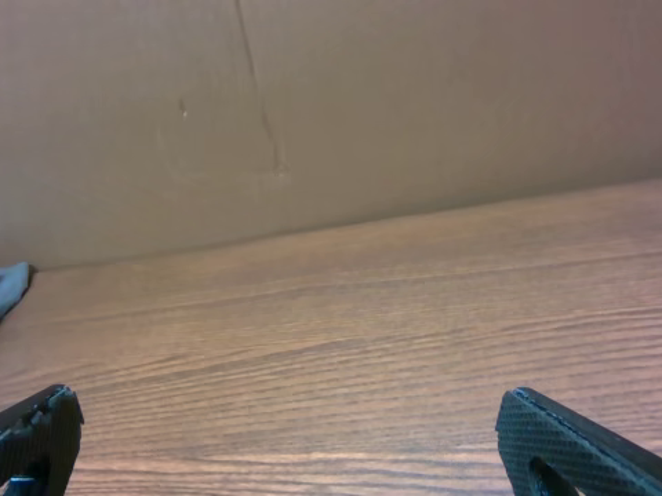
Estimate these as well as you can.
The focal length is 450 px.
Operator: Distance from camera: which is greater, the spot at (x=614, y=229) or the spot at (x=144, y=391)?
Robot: The spot at (x=614, y=229)
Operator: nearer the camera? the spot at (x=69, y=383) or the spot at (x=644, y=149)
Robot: The spot at (x=69, y=383)
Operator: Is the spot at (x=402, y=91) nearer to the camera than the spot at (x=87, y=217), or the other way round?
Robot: The spot at (x=402, y=91)
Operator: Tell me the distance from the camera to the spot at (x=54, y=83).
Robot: Approx. 0.541 metres
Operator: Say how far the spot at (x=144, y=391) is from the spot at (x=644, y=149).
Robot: Approx. 0.638 metres
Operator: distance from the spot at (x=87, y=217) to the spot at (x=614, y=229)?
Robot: Approx. 0.685 metres
